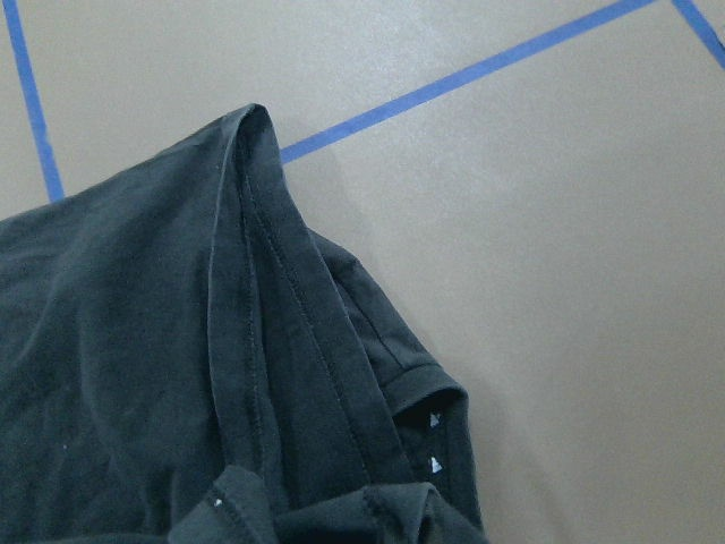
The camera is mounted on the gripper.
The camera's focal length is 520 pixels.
The surface at [684, 465] is at a depth of 24.0 centimeters.
The camera is separated from the surface at [638, 251] by 27.0 centimeters.
The surface at [334, 286] and the surface at [666, 78] are 22.1 centimeters apart.
For the surface at [334, 286] versus the surface at [547, 41], closer to the camera is the surface at [334, 286].
The surface at [274, 73] sits 33.2 centimeters from the camera.
In this image, the depth of the surface at [283, 220] is roughly 28.1 centimeters.
The surface at [666, 78] has a depth from the camera of 29.5 centimeters.
